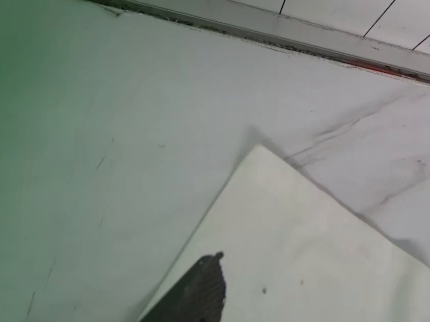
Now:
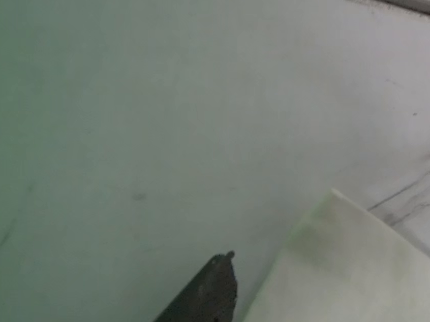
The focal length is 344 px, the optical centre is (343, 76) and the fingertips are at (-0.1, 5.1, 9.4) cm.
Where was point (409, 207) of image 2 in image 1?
[306, 160]
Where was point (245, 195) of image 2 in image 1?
[214, 148]
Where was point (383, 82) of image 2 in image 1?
[294, 94]
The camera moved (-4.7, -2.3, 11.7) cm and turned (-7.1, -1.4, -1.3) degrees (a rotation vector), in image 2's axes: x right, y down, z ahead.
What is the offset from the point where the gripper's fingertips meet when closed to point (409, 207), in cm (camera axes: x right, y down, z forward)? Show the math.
In image 1: (306, 160)
Lens distortion: small
Corrected for the turn = (306, 160) rotated by (7.1, 1.4, 1.3) degrees = (314, 115)
Shift in x = 314 - 409 = -95 px
Pixels from centre = 314 - 343 = -29 px
Depth = (focal length · move right - pixels from centre · move ahead) / shift = (344 · (-4.7) - (-29) · 11.7) / (-95) = (-1616.8 - (-339.3)) / (-95) = -1277.5 / (-95) = 13.4 cm
Right of the camera ≈ 2.6 cm
Down from the camera ≈ 4.8 cm
From the fingertips = (right, down, depth) - fingertips = (2.6, 4.8, 13.4) - (-0.1, 5.1, 9.4) = (2.7, -0.3, 4.0) cm
Would the fingertips close on that exact spot? no
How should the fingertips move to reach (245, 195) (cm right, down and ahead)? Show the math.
In image 1: (214, 148)
Lens distortion: small
Corrected for the turn = (214, 148) rotated by (7.1, 1.4, 1.3) degrees = (225, 101)
Shift in y = 101 - 195 = -94 px
Pixels from centre = 101 - 76 = 25 px
Depth = (focal length · move down - pixels from centre · move ahead) / shift = (344 · (-2.3) - 25 · 11.7) / (-94) = (-791.2 - 292.5) / (-94) = -1083.7 / (-94) = 11.5 cm
Right of the camera ≈ -3.3 cm
Down from the camera ≈ 3.8 cm
From the fingertips = (right, down, depth) - fingertips = (-3.3, 3.8, 11.5) - (-0.1, 5.1, 9.4) = (-3.2, -1.3, 2.1) cm
Would the fingertips close on that exact spot? no
